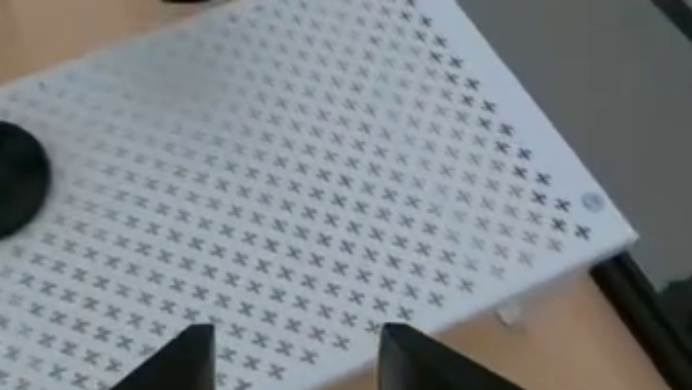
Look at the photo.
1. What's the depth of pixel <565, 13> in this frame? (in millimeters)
1784 millimeters
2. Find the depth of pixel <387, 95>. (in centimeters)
36.8 centimeters
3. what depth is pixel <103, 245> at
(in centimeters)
30.7 centimeters
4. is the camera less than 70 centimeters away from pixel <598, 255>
yes
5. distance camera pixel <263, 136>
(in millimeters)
347 millimeters
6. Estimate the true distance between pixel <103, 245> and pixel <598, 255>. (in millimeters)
233 millimeters
